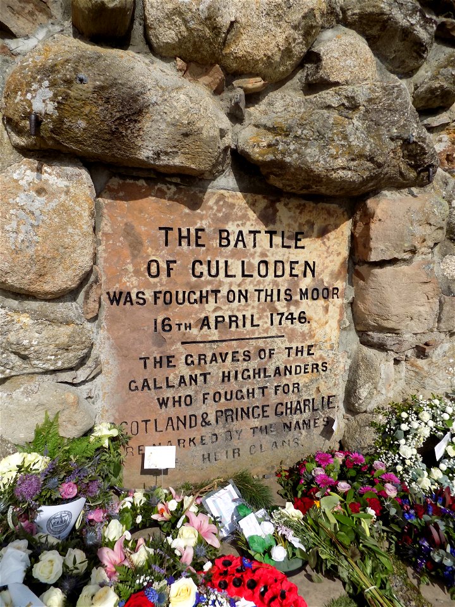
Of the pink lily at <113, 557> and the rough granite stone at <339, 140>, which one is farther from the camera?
the rough granite stone
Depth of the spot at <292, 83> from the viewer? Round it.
1.4 meters
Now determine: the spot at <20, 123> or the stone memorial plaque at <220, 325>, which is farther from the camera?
the stone memorial plaque at <220, 325>
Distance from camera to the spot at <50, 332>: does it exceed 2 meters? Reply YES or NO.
NO
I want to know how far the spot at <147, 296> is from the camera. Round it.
1.3 meters
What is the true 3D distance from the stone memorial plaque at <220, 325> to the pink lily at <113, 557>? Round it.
0.7 meters
